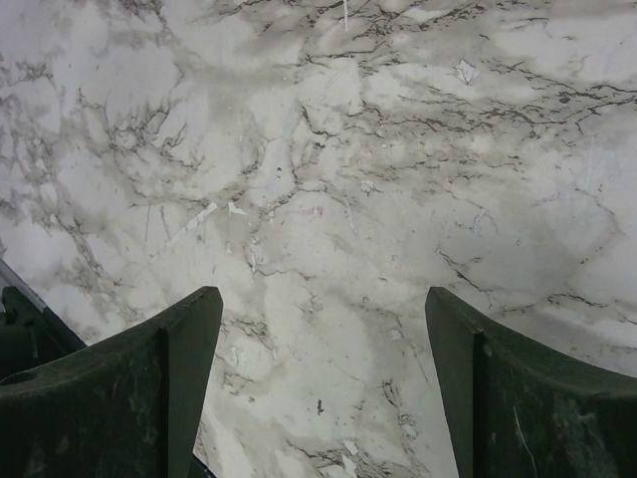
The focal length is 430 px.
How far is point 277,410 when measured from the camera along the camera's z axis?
0.837 ft

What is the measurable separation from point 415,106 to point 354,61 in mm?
44

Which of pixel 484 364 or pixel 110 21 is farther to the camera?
pixel 110 21

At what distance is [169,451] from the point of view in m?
0.10

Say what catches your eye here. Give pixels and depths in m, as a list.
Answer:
- counter (363,119): 0.217 m

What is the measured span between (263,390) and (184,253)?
112mm

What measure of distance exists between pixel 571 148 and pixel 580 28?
0.04m

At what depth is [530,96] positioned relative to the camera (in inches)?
6.62

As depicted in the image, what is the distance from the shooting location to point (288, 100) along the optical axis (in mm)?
248

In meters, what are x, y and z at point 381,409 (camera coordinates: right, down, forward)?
(0.031, 0.085, 0.212)

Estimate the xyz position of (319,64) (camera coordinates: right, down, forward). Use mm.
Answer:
(1, -94, 234)

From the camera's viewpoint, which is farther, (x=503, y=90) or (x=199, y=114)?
(x=199, y=114)

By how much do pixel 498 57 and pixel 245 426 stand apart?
0.814 feet

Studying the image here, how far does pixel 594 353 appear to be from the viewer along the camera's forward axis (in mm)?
155

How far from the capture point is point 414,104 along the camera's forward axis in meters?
0.20

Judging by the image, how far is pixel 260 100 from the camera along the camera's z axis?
0.26m

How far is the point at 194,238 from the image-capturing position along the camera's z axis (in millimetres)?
302

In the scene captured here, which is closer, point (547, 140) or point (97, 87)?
point (547, 140)
